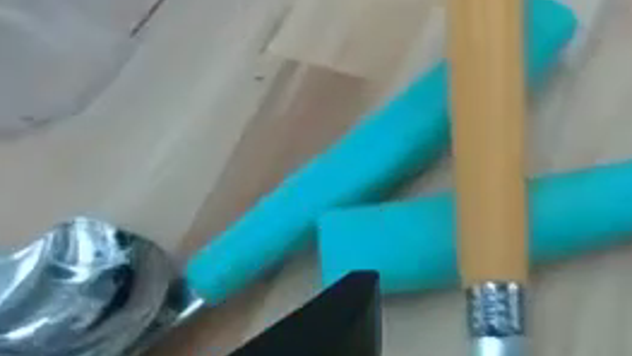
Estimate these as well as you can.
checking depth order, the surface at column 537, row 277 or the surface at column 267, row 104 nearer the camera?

The surface at column 537, row 277.

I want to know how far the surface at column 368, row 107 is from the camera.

0.197 metres.

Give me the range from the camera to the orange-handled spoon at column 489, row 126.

0.159 metres.

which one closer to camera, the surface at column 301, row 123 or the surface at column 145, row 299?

The surface at column 145, row 299.

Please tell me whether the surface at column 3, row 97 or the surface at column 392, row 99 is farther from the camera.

The surface at column 3, row 97.

